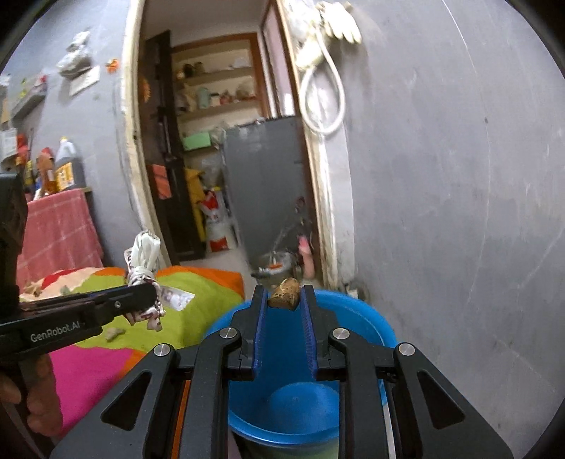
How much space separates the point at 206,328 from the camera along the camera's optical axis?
0.960 ft

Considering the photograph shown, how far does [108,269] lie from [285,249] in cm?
92.0

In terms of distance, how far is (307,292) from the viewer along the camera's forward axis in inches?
4.29

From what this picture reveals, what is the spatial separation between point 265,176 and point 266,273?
0.52 meters

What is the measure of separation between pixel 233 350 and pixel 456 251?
54.7 centimetres

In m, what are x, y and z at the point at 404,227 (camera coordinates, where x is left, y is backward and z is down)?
(-0.377, -0.586, -0.026)

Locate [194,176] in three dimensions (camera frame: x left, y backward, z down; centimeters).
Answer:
(67.7, -156.5, -46.8)

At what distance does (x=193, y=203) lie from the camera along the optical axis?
5.291 ft

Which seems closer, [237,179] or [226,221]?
[237,179]

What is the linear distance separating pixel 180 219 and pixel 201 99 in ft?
3.89

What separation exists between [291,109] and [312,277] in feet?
3.12

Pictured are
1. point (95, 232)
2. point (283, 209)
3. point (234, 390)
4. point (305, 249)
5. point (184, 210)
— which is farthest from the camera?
point (184, 210)

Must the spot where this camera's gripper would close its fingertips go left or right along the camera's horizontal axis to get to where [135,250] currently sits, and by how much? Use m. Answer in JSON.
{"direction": "left", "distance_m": 0.128}

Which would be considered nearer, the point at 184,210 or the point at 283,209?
the point at 283,209

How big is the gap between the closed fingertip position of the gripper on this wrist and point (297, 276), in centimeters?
101.4

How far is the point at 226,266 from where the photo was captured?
1.47 m

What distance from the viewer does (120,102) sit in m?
0.55

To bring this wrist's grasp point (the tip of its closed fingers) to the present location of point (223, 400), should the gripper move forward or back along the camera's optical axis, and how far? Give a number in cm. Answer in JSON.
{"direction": "back", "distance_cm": 8.0}

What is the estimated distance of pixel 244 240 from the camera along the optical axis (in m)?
1.23

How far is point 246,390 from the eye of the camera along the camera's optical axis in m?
0.33

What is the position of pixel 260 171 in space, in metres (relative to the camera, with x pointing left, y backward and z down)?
(0.106, -1.138, -0.352)

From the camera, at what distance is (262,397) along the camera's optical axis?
38.8 cm

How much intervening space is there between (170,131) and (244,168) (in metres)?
0.79

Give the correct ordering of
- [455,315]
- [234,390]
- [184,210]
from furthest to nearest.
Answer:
[184,210] > [455,315] > [234,390]

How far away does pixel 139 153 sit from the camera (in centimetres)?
66.6

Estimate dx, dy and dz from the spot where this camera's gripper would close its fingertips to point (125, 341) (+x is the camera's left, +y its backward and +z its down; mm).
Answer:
(203, -75, 102)

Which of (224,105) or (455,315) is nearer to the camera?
(455,315)
